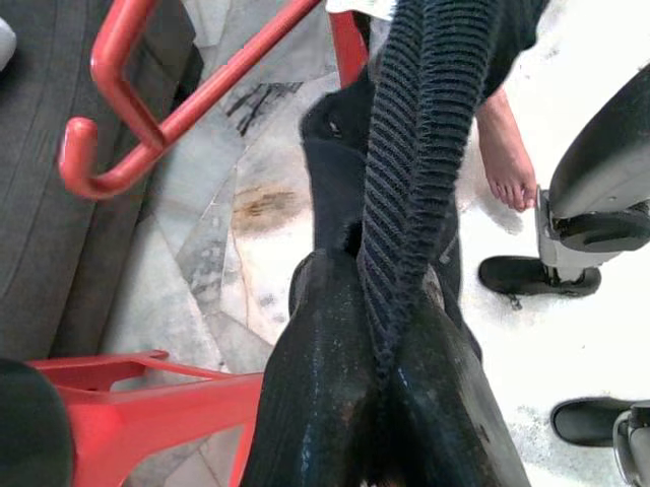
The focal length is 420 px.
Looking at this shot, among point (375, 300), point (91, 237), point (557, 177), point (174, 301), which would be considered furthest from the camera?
point (174, 301)

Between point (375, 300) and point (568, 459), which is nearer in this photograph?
point (375, 300)

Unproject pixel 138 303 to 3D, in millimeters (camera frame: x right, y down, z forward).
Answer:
(-416, 132, 901)

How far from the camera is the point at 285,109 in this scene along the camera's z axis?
0.964 m

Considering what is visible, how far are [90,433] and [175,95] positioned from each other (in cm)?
78.5

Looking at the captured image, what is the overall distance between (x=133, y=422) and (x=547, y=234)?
0.498m

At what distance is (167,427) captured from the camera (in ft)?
1.685

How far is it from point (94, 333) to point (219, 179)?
411mm

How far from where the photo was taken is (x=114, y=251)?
2.660ft

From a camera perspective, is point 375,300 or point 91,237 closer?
point 375,300

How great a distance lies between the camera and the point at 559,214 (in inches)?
15.19

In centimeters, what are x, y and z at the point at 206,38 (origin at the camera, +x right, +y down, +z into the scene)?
(-32.4, -55.4, 109.3)

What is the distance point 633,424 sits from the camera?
377mm

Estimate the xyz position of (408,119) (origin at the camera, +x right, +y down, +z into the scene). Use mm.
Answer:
(12, -19, 62)

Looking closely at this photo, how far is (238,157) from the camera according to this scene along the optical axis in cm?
95.2

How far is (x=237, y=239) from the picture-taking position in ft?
2.918

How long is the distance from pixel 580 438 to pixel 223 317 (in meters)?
0.647

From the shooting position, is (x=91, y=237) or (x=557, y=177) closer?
(x=557, y=177)

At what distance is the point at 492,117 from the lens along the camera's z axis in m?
0.621

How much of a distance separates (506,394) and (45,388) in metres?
0.619

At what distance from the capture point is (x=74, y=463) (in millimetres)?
387

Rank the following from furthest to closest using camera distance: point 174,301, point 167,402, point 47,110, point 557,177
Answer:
point 174,301, point 47,110, point 167,402, point 557,177

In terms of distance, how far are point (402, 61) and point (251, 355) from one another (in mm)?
800
